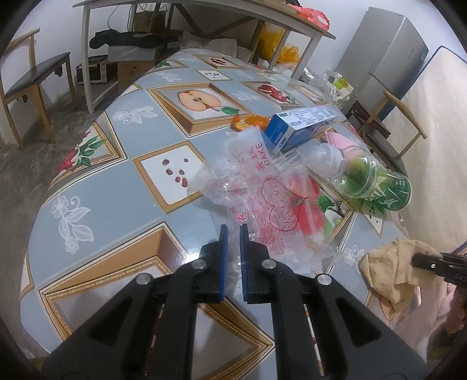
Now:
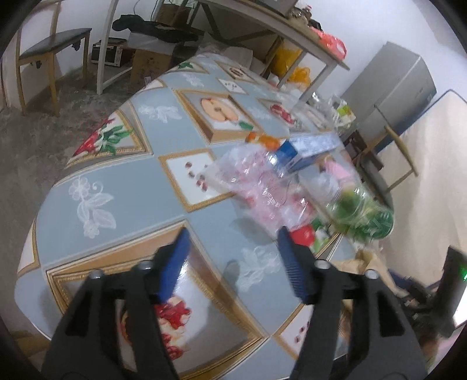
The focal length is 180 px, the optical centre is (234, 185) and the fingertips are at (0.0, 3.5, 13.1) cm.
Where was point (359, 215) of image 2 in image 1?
[372, 186]
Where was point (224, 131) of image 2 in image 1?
[205, 120]
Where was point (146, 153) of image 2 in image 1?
[120, 159]
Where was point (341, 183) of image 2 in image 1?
[345, 153]
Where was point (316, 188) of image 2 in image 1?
[316, 163]
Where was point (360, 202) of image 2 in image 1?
[370, 171]
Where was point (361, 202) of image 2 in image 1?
[372, 171]
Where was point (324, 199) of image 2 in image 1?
[328, 174]
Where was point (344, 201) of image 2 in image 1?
[352, 172]
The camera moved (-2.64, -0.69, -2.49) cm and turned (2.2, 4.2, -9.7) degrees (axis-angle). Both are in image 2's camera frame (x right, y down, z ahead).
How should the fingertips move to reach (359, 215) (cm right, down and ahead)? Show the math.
Match in image 1: (372, 186)
Lens distortion: too large to triangulate
Estimated depth ≈ 22.0 cm
Right of the camera ≈ 18.9 cm
Down from the camera ≈ 4.4 cm
From the fingertips = (right, down, depth) − fingertips = (18.9, 4.4, 22.0) − (0.0, 3.5, 13.1) = (18.9, 0.9, 8.9) cm
Between the fingers? no
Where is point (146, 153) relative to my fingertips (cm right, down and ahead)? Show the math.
Match in image 1: (120, 159)
Lens distortion: too large to triangulate
Estimated depth ≈ 16.7 cm
Right of the camera ≈ -9.1 cm
Down from the camera ≈ -3.3 cm
From the fingertips = (right, down, depth) − fingertips = (-9.1, -3.3, 16.7) − (0.0, 3.5, 13.1) = (-9.1, -6.8, 3.6) cm
Between the fingers? no
